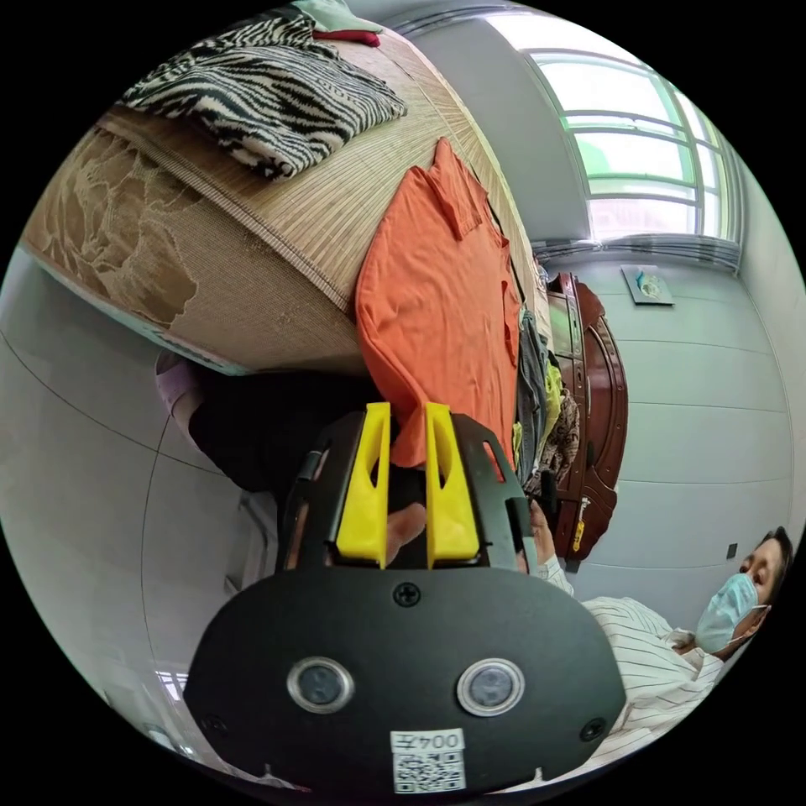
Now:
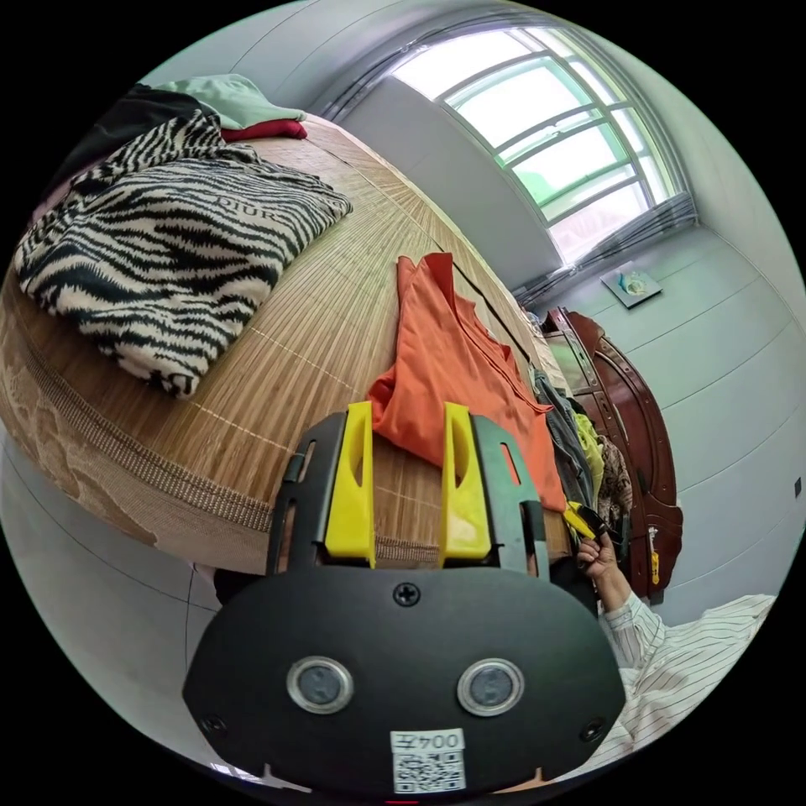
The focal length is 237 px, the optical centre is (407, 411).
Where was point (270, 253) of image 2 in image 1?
[349, 124]
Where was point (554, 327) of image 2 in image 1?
[559, 289]
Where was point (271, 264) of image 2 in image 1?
[348, 130]
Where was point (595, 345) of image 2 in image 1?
[592, 321]
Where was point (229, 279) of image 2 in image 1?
[319, 130]
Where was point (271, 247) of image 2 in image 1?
[351, 120]
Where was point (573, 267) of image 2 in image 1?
[599, 244]
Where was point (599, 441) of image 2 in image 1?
[562, 392]
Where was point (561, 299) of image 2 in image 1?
[576, 267]
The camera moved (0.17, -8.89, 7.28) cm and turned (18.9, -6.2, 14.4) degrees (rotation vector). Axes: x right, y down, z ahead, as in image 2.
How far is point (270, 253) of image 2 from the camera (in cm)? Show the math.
In image 1: (349, 124)
Lens distortion: too large to triangulate
Depth by eye ≈ 13.6 cm
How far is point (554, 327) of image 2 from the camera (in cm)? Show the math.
In image 1: (559, 289)
Lens distortion: too large to triangulate
Depth by eye ≈ 188.6 cm
